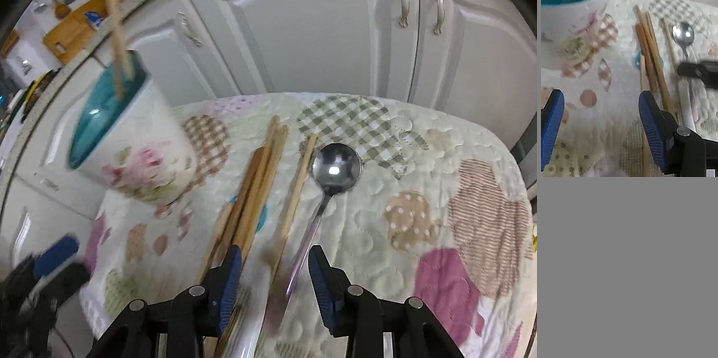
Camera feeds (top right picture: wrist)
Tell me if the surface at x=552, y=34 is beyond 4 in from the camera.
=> Yes
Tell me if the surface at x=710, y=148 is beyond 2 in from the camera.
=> Yes
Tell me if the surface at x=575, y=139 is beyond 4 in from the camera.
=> Yes
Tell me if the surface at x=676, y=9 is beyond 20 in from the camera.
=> No
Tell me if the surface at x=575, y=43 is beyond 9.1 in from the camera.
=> No
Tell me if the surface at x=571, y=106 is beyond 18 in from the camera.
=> No
